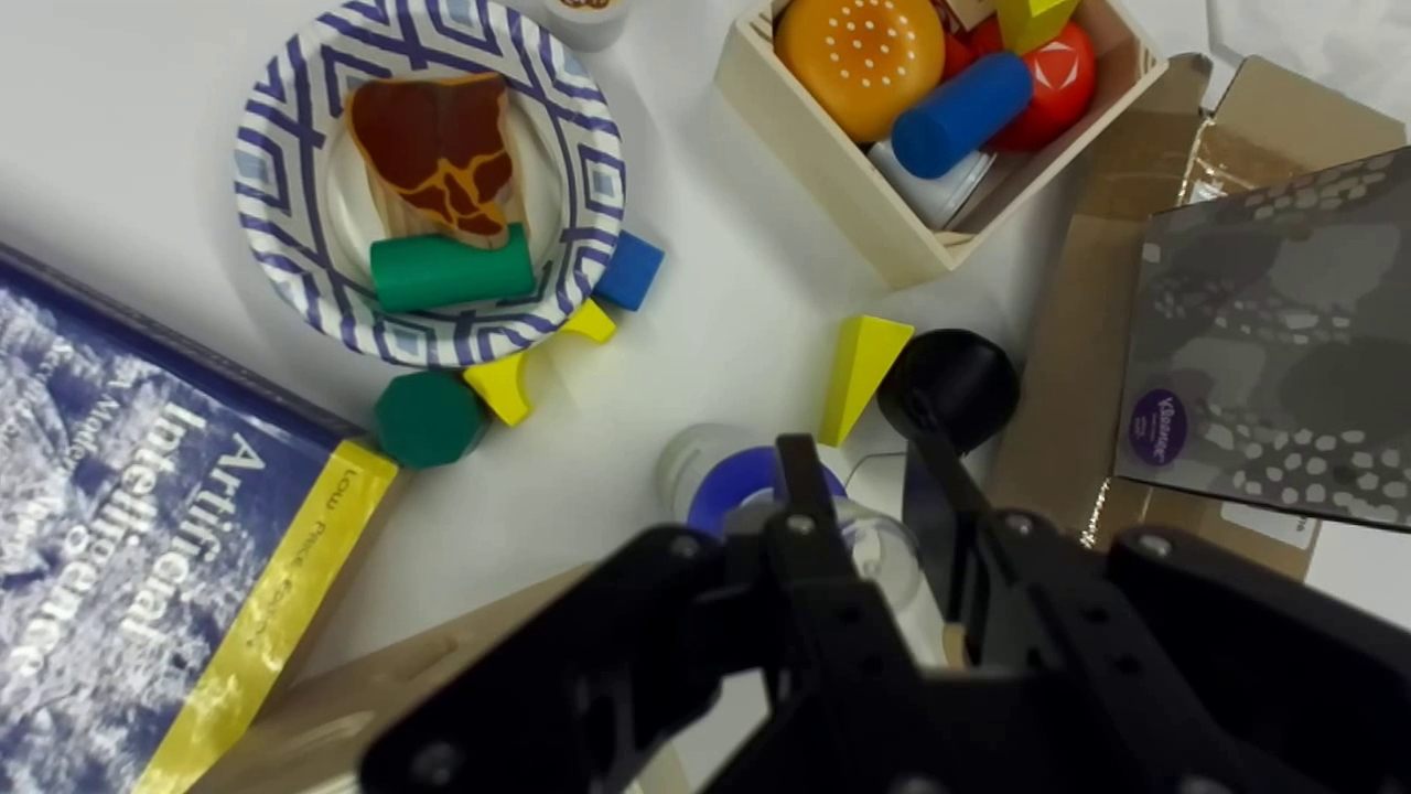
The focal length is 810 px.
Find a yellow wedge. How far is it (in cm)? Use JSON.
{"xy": [863, 376], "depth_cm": 36.4}
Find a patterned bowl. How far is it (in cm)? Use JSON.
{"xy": [277, 199], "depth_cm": 31.9}
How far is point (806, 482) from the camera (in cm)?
14.5
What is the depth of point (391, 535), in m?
0.359
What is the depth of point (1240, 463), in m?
0.285
